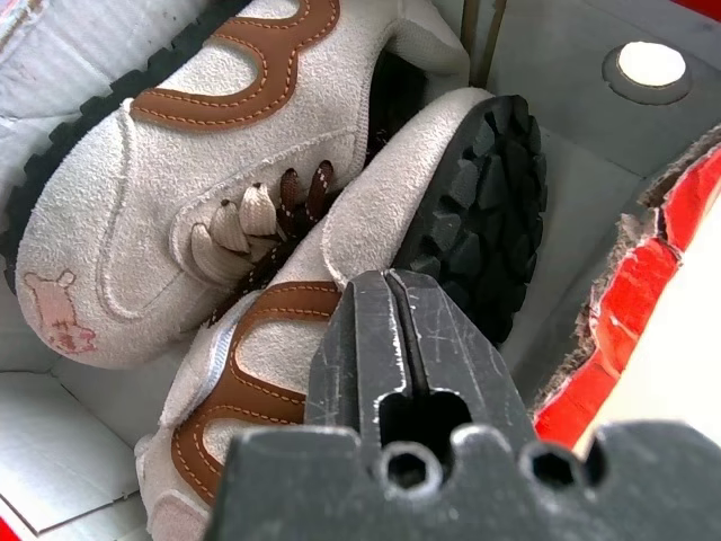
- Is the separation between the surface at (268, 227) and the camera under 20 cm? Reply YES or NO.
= YES
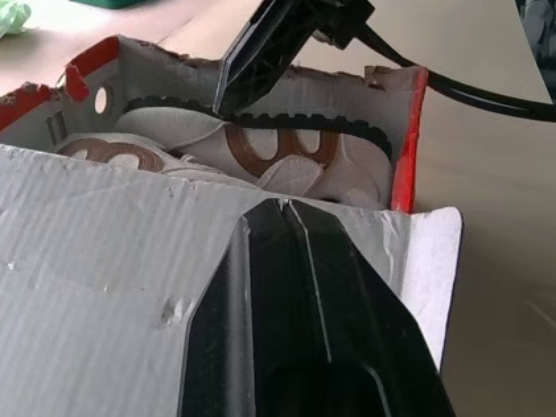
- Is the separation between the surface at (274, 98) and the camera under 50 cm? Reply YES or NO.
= YES
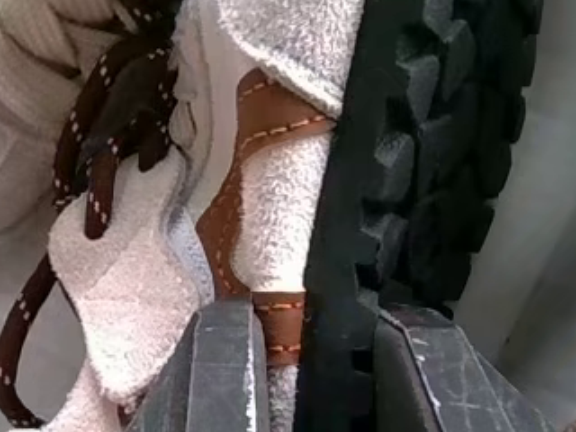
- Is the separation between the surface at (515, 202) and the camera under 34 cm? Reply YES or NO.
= YES
